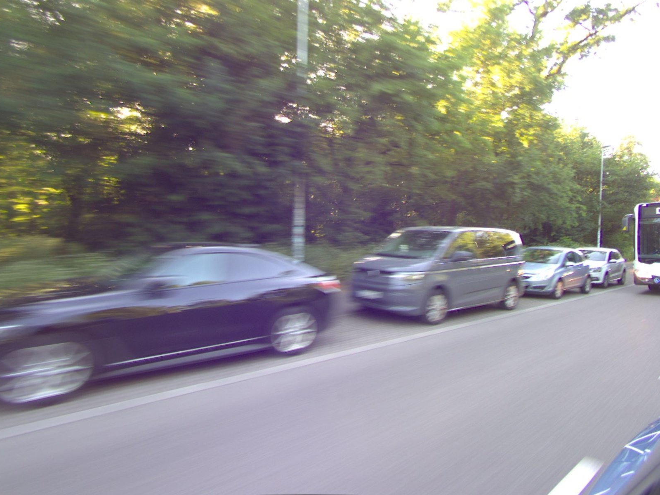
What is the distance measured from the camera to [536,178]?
63.8 feet

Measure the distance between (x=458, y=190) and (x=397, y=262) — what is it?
12.4m

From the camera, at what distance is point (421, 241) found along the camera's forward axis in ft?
33.2

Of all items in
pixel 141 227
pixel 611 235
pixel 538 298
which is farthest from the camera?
pixel 611 235

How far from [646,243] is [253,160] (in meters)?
14.5

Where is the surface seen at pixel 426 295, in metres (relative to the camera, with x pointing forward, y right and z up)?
(7.65, 1.77, -0.86)

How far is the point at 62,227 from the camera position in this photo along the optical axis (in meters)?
9.64

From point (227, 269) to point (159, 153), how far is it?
573cm

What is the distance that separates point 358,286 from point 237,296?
376cm

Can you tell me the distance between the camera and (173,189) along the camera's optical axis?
33.6ft

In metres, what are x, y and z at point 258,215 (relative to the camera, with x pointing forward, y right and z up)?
(11.19, -1.98, 0.86)

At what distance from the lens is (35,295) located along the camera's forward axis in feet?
12.7

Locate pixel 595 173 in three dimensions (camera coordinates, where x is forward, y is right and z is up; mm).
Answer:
(32279, 20159, 5484)

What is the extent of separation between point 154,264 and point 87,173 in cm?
476

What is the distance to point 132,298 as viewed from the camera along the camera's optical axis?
4150 millimetres

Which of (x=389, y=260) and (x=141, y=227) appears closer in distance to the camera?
(x=389, y=260)

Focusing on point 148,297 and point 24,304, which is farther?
point 148,297

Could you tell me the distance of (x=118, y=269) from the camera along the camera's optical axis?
5.37m

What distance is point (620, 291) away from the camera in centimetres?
1418

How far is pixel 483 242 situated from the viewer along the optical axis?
9.03 metres

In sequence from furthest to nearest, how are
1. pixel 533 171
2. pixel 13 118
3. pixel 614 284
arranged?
1. pixel 533 171
2. pixel 614 284
3. pixel 13 118

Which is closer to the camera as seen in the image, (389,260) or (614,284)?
(389,260)

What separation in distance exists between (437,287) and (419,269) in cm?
92
